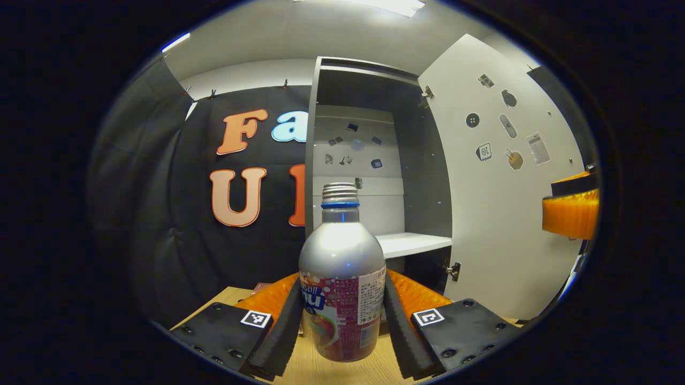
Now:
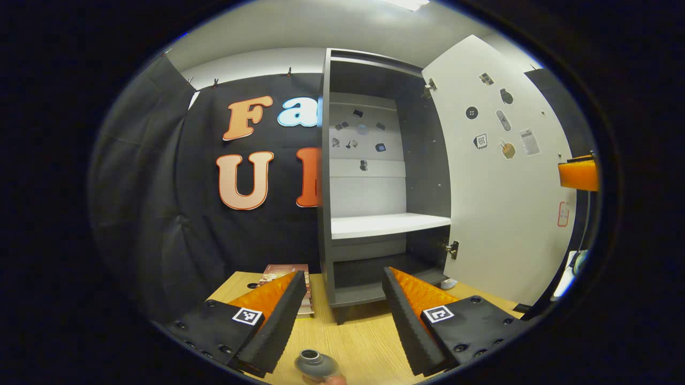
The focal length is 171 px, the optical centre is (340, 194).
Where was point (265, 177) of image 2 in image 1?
[257, 194]
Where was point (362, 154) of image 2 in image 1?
[356, 171]
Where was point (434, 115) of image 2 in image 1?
[432, 126]
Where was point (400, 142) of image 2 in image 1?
[398, 157]
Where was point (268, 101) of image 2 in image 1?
[263, 115]
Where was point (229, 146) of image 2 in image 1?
[223, 161]
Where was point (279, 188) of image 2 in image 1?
[271, 206]
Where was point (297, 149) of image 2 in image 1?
[291, 166]
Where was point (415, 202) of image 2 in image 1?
[413, 222]
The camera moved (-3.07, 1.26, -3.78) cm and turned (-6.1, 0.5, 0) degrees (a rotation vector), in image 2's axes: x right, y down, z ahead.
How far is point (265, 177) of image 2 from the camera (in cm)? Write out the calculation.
Same point in image 1: (257, 194)
Lens distortion: too large to triangulate
Estimated depth ≈ 74.3 cm
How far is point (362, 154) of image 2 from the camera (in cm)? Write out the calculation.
Same point in image 1: (356, 171)
Lens distortion: too large to triangulate
Estimated depth ≈ 66.7 cm
